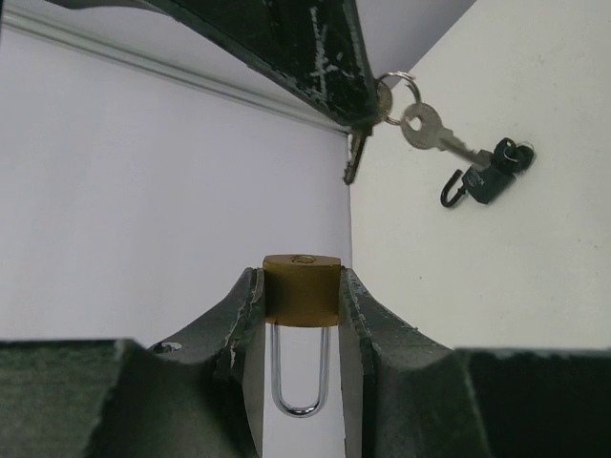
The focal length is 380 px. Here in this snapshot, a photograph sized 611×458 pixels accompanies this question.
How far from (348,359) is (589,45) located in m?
0.486

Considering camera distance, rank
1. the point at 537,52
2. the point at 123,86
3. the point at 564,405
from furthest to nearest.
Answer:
the point at 123,86, the point at 537,52, the point at 564,405

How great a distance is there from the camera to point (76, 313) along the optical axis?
56.9cm

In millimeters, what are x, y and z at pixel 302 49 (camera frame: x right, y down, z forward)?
(-1, -54, 110)

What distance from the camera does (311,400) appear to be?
2.189 feet

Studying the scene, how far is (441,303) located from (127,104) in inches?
26.26

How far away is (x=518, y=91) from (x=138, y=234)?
24.19 inches

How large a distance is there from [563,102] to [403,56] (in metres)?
0.392

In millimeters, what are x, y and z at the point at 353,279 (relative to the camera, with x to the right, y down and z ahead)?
(17, 16, 131)

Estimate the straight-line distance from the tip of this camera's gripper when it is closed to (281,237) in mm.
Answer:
609

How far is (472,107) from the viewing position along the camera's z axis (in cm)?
54.1

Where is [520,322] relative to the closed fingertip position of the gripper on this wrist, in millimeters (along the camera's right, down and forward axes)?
(241, 83, 268)

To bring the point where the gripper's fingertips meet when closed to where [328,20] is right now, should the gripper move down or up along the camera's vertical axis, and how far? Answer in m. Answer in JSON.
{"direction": "up", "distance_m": 0.079}

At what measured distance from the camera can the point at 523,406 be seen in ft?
0.099

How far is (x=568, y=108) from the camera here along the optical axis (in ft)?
1.342

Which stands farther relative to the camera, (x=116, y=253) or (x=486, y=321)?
(x=116, y=253)

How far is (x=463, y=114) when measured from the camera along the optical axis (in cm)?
55.4

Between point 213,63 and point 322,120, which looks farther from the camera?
point 322,120

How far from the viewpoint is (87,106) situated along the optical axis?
26.90 inches

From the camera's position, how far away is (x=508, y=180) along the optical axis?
45.3 centimetres

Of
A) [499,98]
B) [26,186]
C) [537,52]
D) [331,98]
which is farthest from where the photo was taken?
[26,186]

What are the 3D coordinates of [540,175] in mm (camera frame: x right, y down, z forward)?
(270, -66, 426)

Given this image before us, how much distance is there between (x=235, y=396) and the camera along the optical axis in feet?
0.211

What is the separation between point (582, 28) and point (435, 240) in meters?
0.304

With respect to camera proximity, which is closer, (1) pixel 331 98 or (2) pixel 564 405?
(2) pixel 564 405

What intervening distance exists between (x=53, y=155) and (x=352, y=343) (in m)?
0.721

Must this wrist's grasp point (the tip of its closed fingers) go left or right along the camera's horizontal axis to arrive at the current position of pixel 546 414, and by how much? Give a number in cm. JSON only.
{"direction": "right", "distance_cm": 1.9}
